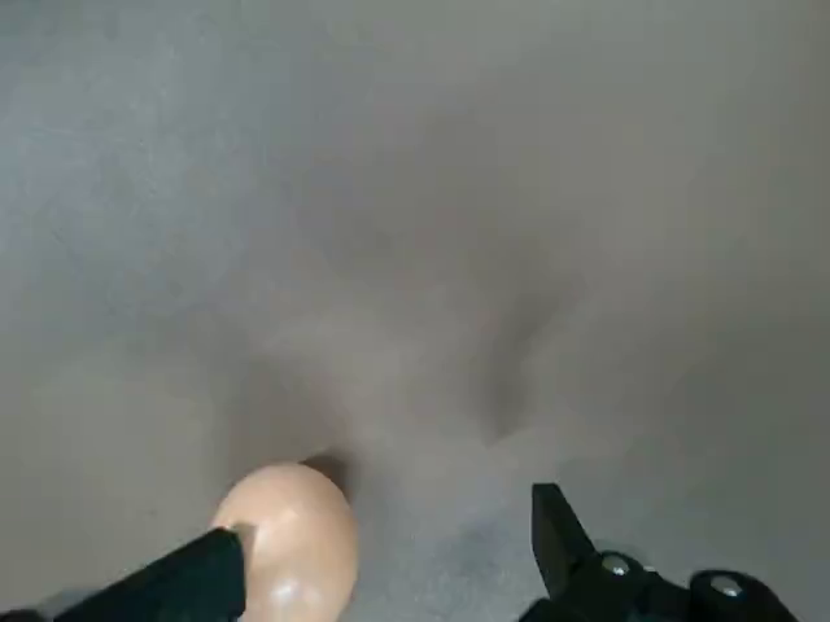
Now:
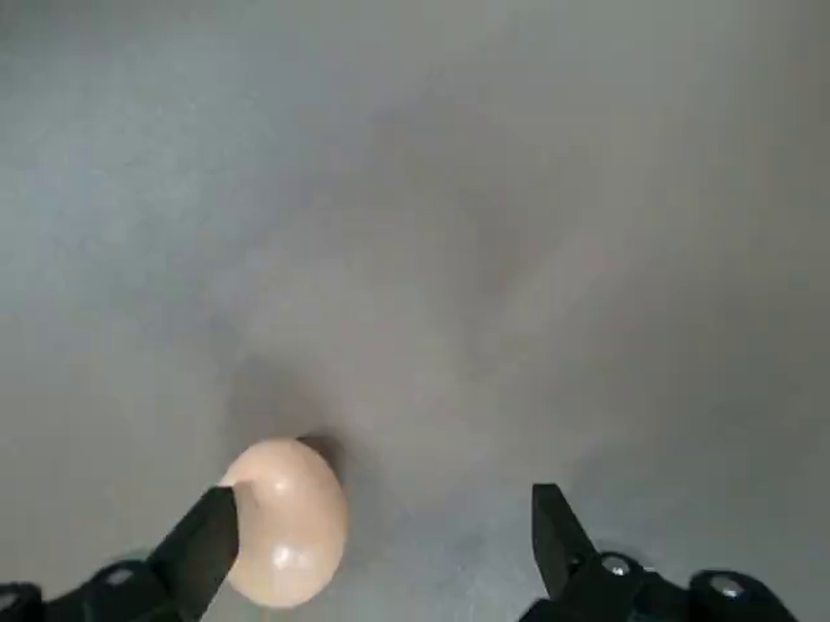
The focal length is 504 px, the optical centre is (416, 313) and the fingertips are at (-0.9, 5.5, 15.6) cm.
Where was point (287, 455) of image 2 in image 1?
[292, 485]
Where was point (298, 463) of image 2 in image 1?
[307, 490]
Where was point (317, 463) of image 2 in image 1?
[326, 490]
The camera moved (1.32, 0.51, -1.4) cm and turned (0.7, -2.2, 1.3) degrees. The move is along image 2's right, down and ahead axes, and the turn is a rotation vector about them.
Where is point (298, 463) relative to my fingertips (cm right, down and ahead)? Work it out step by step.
In image 1: (307, 490)
Lens distortion: small
Without the rotation = (307, 490) rotated by (-0.7, 2.2, -1.3) degrees = (331, 498)
Parallax in y = 498 - 463 = 35 px
Pixels from centre = 498 - 313 = 185 px
Depth = (focal length * move down - pixels from centre * move ahead) / parallax = (504 * 0.51 - 185 * (-1.4)) / 35 = (257.04 - (-259)) / 35 = 516.04 / 35 = 14.7 cm
Right of the camera = (x - centre x) * depth / focal length = (298 - 416) * 14.7 / 504 = -3.4 cm
Down from the camera = (y - centre y) * depth / focal length = (463 - 313) * 14.7 / 504 = 4.4 cm
From the fingertips = (right, down, depth) - fingertips = (-3.4, 4.4, 14.7) - (-0.9, 5.5, 15.6) = (-2.5, -1.1, -0.9) cm
If I closed now, would that point be between the fingertips? maybe
